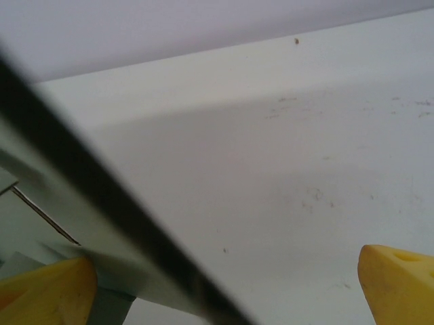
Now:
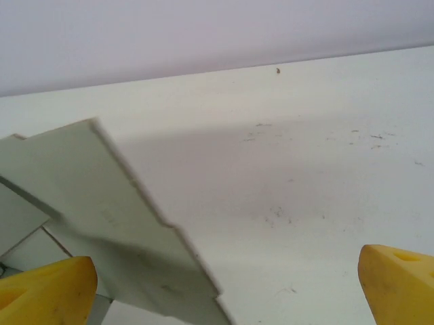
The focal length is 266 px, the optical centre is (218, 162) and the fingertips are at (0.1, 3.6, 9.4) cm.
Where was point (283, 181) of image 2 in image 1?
[317, 160]
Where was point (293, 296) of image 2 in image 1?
[347, 292]
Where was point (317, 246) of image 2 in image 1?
[368, 231]
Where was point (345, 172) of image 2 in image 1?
[390, 145]
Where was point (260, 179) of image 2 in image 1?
[289, 159]
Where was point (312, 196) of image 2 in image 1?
[354, 174]
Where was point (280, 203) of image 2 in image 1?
[316, 184]
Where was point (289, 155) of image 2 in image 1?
[321, 130]
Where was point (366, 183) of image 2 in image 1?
[418, 156]
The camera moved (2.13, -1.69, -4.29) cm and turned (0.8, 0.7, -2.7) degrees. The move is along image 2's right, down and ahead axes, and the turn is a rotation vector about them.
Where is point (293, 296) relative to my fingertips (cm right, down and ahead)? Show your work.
Match in image 1: (347, 292)
Lens distortion: small
Corrected for the turn = (347, 292) rotated by (-0.8, -0.7, 2.7) degrees = (338, 302)
Disparity in x = 338 - 293 = 45 px
Pixels from centre = 338 - 218 = 120 px
Depth = (focal length × move right - pixels from centre × move ahead) / disparity = (266 × 2.13 - 120 × (-4.29)) / 45 = (566.58 - (-514.8)) / 45 = 1081.38 / 45 = 24.0 cm
Right of the camera ≈ 6.9 cm
Down from the camera ≈ 12.3 cm
Offset = (right, down, depth) - fingertips = (6.9, 12.3, 24.0) - (0.1, 3.6, 9.4) = (6.8, 8.7, 14.6) cm
Between the fingers? no
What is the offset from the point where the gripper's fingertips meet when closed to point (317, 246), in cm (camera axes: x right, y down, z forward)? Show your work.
Match in image 1: (368, 231)
Lens distortion: small
Corrected for the turn = (368, 231) rotated by (-0.8, -0.7, 2.7) degrees = (361, 241)
Disparity in x = 361 - 317 = 44 px
Pixels from centre = 361 - 218 = 143 px
Depth = (focal length × move right - pixels from centre × move ahead) / disparity = (266 × 2.13 - 143 × (-4.29)) / 44 = (566.58 - (-613.47)) / 44 = 1180.05 / 44 = 26.8 cm
Right of the camera = (x - centre x) × depth / focal length = (317 - 218) × 26.8 / 266 = 10.0 cm
Down from the camera = (y - centre y) × depth / focal length = (246 - 162) × 26.8 / 266 = 8.5 cm
Offset = (right, down, depth) - fingertips = (10.0, 8.5, 26.8) - (0.1, 3.6, 9.4) = (9.9, 4.9, 17.4) cm
Between the fingers? no
